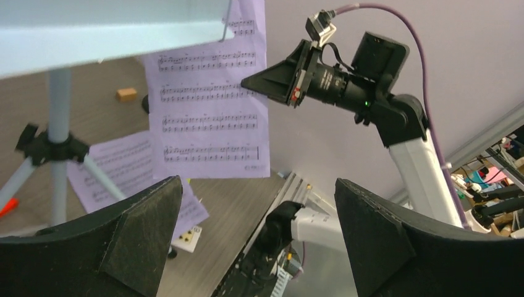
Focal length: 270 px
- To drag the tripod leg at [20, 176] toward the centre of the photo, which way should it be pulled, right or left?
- Right.
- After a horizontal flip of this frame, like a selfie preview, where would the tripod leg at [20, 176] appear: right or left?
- Right.
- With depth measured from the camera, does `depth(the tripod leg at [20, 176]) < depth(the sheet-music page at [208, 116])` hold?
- Yes.
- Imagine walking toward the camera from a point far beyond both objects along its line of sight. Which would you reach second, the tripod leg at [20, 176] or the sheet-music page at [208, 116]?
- The tripod leg.
